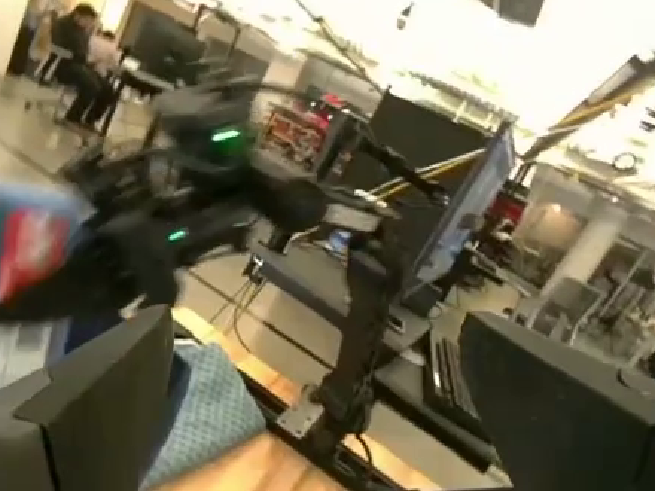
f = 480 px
(1) Which of the point at (39, 402) and the point at (110, 262) is the camera farther from?
Solution: point at (110, 262)
(2) What's the camera depth reading for the point at (335, 155), in centimetres? Round it. Just the number.
Solution: 116
(3) From the camera's viewpoint, is the point at (195, 186) closer in than the point at (82, 384)?
Solution: no
(4) Give the depth of the point at (43, 467) relative to the camera. [centimetres] Round it. Just the number.
Solution: 5
(5) Give the depth of the point at (294, 393) relative to the camera. [centimetres] Round it. Just the number.
Solution: 101
